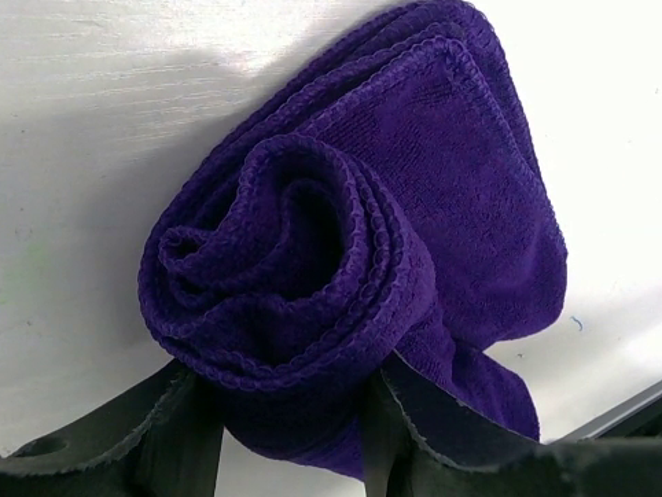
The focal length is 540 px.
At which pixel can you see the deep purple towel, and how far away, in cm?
(356,236), 10.9 cm

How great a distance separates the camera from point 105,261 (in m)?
0.13

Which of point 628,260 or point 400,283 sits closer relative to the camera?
point 400,283

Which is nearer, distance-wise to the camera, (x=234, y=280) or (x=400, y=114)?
(x=234, y=280)

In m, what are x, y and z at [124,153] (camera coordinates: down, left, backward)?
(-0.022, 0.047, -0.120)

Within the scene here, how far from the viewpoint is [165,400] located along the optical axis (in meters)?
0.09

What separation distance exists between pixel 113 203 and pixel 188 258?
30 mm

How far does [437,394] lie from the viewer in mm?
94

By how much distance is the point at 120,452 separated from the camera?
0.220 ft

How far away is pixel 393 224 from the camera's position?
4.45 inches

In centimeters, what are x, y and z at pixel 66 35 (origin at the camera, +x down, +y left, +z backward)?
(-4.1, 5.1, -10.2)

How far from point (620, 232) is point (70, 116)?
0.855 feet

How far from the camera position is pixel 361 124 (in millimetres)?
128

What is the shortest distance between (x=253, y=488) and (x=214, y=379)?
5.38 inches

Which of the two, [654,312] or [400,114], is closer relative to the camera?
[400,114]

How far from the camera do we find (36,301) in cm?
12.7

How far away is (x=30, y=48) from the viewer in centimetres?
10.0

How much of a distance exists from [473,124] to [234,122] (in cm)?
6.4
